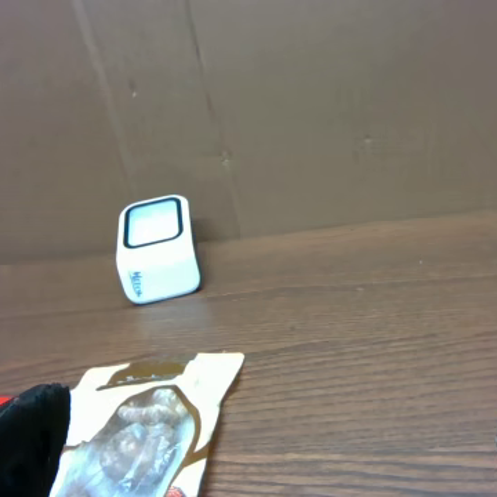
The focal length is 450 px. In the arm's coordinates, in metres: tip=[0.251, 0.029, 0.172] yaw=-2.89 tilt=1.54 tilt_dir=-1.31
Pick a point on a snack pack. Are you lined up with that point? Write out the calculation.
Snack pack: pixel (144, 406)
Where the gripper would land if it went straight down: below the picture
Error right in the picture ≈ -0.135 m
Error up in the picture ≈ 0.177 m
Picture right, in the arm's axes = (cos(yaw), sin(yaw)) = (cos(-2.89), sin(-2.89)) = (-0.969, -0.249)
Picture up, in the arm's axes = (-sin(yaw), cos(yaw)) = (0.249, -0.969)
Move = error right × picture right + error up × picture up = -0.135 × (-0.969, -0.249) + 0.177 × (0.249, -0.969) = (0.175, -0.138) m
Target = tip + move = (0.251, 0.029) + (0.175, -0.138) = (0.426, -0.109) m
Distance to move = √(0.175² + (-0.138)²) = 0.223 m
Lined up (within 0.02 m)? 0.223 ≥ 0.02, so no
